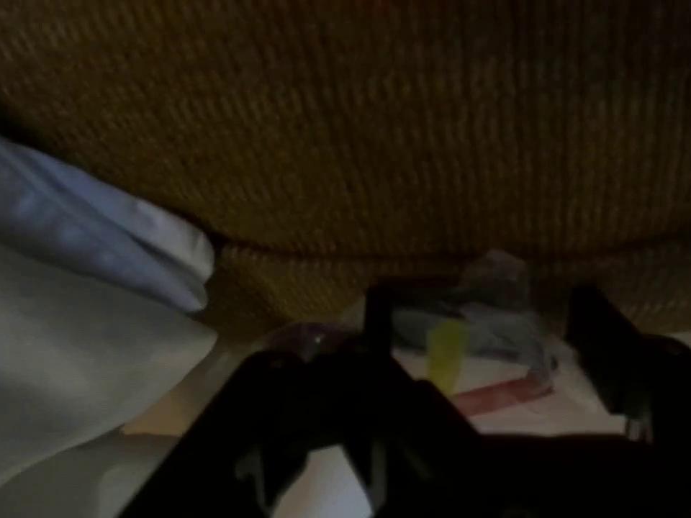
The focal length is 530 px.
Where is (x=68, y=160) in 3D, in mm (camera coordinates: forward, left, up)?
(146, 74, 26)

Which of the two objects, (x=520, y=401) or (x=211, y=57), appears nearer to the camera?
(x=211, y=57)

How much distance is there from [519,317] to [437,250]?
3.4cm

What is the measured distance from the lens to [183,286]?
0.164 m

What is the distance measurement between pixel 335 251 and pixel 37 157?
0.082 m

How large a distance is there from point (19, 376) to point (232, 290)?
6.8 cm

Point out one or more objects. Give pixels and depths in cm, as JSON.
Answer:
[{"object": "packet", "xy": [493, 342], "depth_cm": 16.6}, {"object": "white cloth", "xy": [39, 301], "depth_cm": 13.4}]

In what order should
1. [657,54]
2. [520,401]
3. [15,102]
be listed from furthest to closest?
[520,401]
[15,102]
[657,54]

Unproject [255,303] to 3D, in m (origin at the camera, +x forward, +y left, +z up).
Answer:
(0.196, 0.033, -0.016)

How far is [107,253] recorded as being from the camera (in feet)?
0.503

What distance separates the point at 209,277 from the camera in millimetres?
170

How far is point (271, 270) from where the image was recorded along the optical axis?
0.168 metres

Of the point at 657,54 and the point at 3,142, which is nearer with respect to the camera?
the point at 657,54

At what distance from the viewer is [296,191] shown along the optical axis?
0.458 feet

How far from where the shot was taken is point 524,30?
0.344 ft

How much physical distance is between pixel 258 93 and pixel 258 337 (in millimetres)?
124

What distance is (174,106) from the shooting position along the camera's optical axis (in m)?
0.128

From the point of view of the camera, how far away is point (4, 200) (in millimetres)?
138
